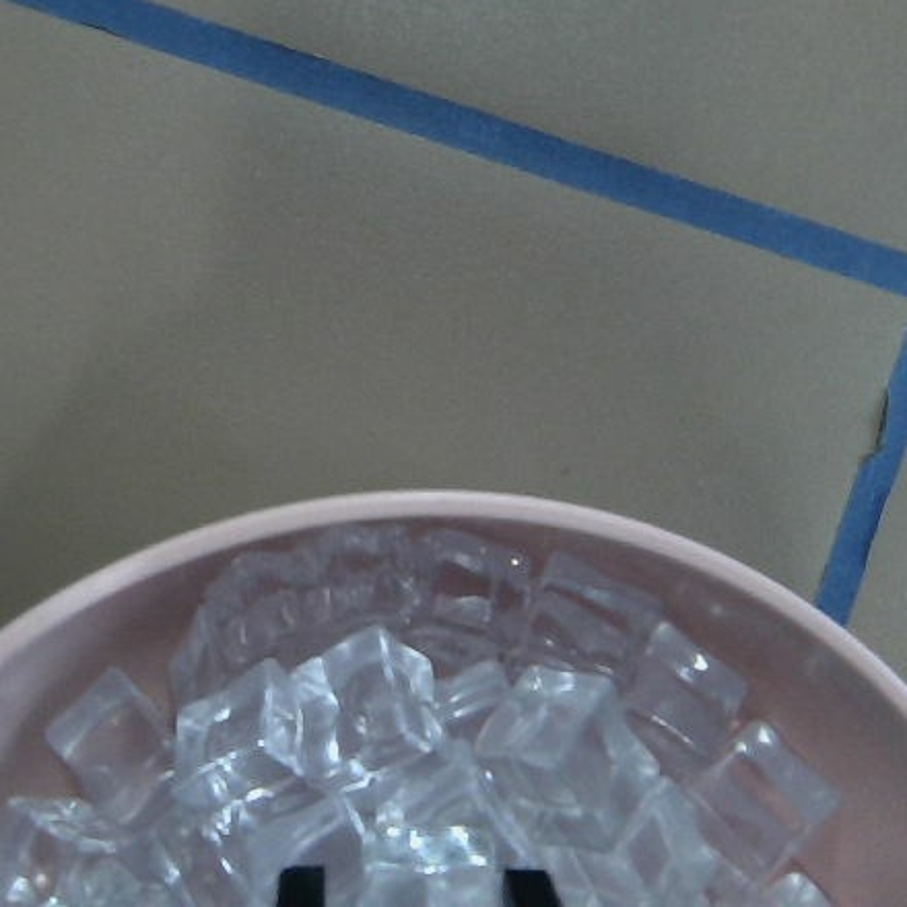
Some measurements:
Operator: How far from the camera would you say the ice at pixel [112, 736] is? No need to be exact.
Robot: 8 in
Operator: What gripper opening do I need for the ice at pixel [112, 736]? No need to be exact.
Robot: 1 in
